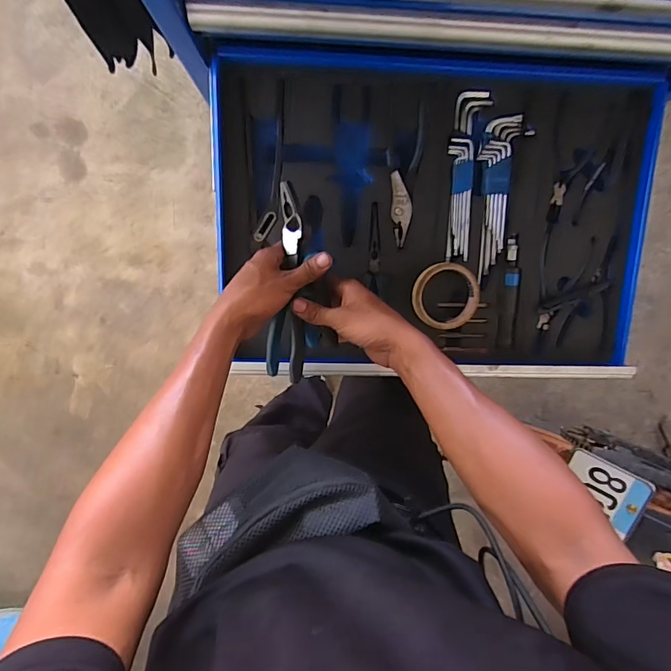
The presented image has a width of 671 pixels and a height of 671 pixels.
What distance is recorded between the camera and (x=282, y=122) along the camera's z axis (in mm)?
599

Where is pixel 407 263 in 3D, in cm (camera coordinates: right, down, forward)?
(10.3, -10.0, 63.8)

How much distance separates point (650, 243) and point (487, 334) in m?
1.178

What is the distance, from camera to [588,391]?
1427 mm

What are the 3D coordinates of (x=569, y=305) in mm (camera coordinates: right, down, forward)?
(348, -42, 665)

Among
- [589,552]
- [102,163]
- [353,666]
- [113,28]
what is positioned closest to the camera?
[353,666]

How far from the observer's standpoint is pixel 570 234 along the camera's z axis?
65.0cm

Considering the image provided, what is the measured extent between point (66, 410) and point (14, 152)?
74.9cm

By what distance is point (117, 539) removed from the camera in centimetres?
31.4

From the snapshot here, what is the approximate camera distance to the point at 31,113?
1269 mm

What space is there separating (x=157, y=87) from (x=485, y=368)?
1.197 m

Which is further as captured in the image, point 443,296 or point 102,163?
point 102,163

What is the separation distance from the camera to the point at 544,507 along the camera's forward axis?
0.370 meters

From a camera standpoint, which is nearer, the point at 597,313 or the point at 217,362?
the point at 217,362

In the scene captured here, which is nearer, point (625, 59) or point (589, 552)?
point (589, 552)

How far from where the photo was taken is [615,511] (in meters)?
0.777

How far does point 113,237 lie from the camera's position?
1297 millimetres

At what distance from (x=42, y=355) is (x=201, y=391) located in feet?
3.868

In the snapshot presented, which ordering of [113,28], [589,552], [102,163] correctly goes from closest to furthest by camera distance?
1. [589,552]
2. [113,28]
3. [102,163]

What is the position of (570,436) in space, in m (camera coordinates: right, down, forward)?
(0.627, 0.272, 1.178)

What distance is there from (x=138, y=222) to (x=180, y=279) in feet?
0.660

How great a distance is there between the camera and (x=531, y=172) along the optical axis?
640 mm

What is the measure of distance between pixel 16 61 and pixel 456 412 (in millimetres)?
1528
